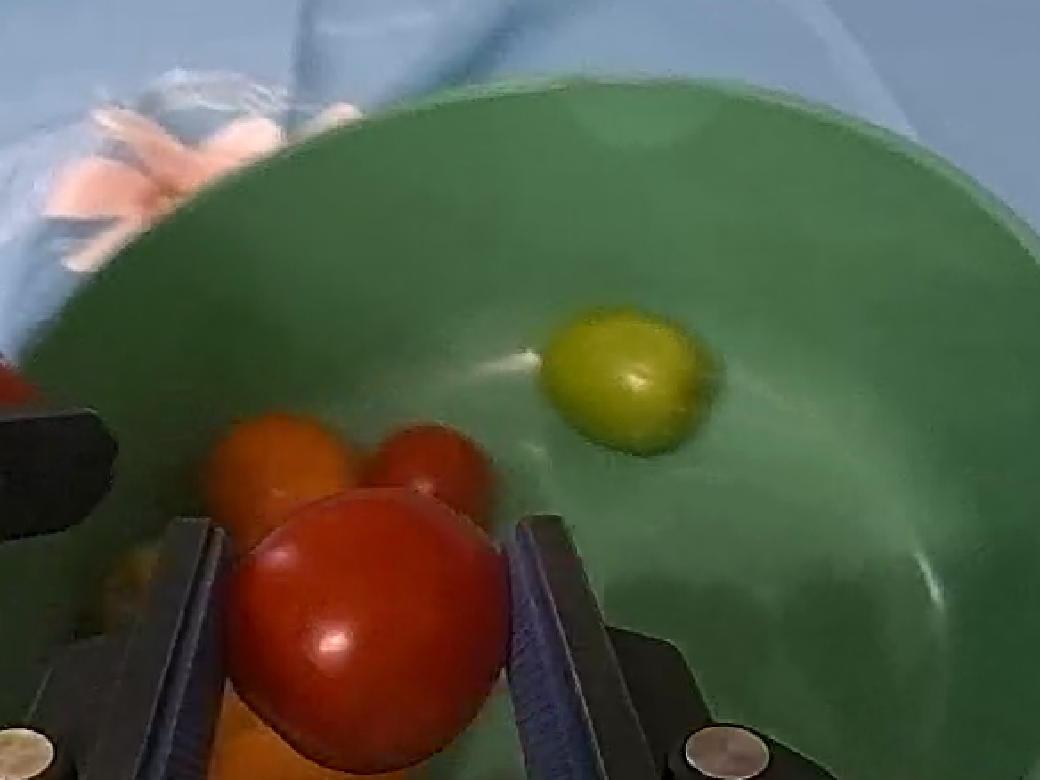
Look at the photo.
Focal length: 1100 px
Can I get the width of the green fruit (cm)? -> 4.1 centimetres.
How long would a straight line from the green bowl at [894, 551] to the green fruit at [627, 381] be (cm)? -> 7.1 centimetres.
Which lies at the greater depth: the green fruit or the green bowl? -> The green fruit.
